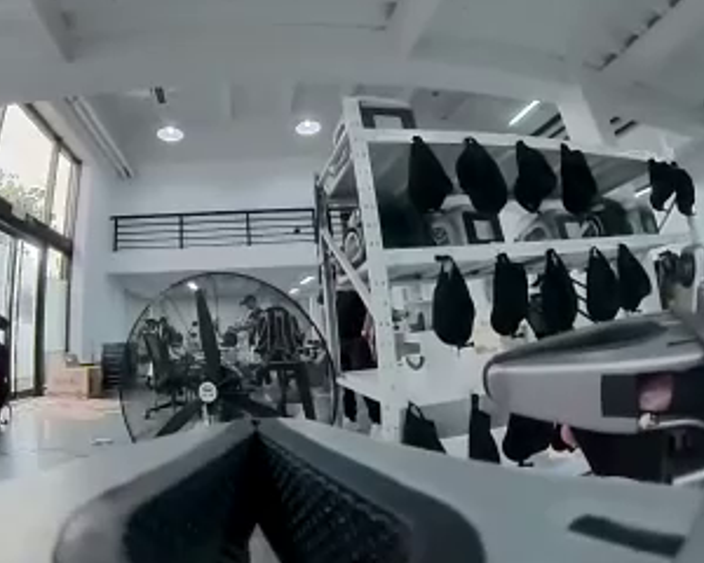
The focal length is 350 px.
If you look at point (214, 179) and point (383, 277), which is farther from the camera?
point (214, 179)

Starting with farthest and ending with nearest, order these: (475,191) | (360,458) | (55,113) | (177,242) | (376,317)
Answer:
(177,242) > (55,113) > (475,191) > (376,317) > (360,458)

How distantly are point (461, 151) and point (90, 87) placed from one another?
196.7cm

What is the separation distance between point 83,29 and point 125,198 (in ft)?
17.969

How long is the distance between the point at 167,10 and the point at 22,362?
488.7 cm

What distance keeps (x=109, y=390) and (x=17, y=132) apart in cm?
421.0

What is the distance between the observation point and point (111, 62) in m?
1.425

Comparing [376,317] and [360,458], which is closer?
[360,458]

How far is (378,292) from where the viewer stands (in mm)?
1098

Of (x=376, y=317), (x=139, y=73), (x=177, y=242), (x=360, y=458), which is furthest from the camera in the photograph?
(x=177, y=242)

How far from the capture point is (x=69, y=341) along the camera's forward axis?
15.263 feet

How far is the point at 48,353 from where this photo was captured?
4.107m

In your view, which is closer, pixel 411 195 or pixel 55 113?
pixel 411 195

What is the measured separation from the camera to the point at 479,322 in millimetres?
1251

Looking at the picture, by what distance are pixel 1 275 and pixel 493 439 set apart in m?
5.261

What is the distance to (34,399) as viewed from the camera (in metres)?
3.555

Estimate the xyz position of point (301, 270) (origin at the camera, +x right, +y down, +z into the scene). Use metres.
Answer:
(-0.954, -0.199, 6.802)

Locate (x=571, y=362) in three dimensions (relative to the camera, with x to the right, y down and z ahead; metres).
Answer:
(0.100, 0.037, 0.159)

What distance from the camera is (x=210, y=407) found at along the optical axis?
1.067 m

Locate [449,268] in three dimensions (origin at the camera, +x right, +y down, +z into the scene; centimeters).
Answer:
(30.7, -3.8, 115.0)

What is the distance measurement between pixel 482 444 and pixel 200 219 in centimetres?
650.7

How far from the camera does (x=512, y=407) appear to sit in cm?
17.6

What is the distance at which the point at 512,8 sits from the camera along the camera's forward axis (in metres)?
1.855
